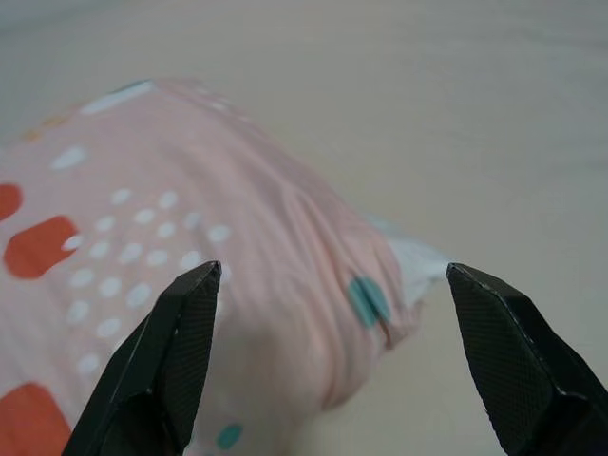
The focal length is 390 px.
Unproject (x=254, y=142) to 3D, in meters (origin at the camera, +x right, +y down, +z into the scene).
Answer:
(-0.039, -0.063, 0.302)

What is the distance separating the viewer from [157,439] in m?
0.073

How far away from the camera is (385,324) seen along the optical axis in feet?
0.794

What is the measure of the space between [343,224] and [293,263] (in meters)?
0.044

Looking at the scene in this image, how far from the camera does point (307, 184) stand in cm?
27.6

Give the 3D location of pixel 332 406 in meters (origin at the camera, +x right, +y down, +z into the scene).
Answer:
(0.020, 0.127, 0.268)

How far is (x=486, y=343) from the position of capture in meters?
0.091

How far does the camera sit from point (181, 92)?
35.3 centimetres

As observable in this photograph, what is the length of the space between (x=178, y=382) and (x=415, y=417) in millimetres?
283

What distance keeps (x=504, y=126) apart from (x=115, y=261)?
0.451 m

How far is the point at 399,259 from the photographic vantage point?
24.8 centimetres

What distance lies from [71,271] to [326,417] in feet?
0.701

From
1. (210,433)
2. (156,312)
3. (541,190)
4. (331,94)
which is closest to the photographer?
(156,312)

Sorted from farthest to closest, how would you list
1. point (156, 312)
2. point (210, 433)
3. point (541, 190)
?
point (541, 190), point (210, 433), point (156, 312)

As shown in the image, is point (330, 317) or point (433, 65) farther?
point (433, 65)

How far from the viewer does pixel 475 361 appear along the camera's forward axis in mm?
96

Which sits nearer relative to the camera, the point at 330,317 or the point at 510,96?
the point at 330,317

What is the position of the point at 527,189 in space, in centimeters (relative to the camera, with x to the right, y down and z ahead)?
(24.7, -3.7, 42.3)

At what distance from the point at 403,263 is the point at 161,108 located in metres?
0.236

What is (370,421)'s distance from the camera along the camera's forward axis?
0.302 metres

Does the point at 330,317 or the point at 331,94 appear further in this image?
the point at 331,94

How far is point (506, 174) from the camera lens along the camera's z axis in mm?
434

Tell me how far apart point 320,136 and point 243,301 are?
28.9 cm
